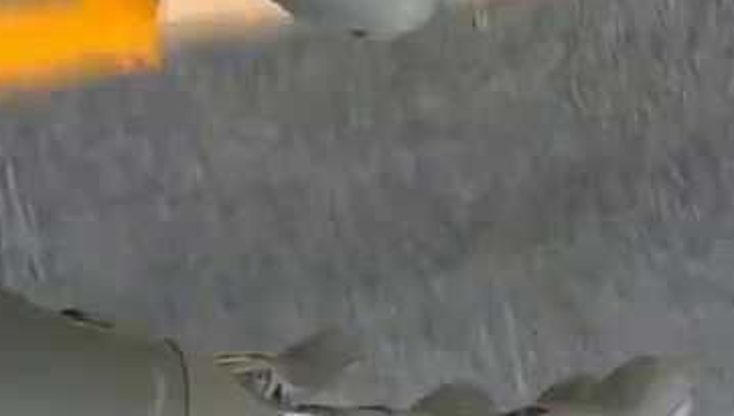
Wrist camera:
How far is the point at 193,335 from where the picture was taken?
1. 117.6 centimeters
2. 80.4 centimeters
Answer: 2.
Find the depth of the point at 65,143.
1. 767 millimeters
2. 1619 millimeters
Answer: 1.
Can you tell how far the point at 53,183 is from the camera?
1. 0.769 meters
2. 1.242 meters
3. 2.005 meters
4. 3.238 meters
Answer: 1.
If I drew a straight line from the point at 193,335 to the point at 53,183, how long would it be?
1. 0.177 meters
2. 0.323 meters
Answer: 1.
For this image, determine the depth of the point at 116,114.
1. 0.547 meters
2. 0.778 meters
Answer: 2.
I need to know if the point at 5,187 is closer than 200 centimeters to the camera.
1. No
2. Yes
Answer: 2.
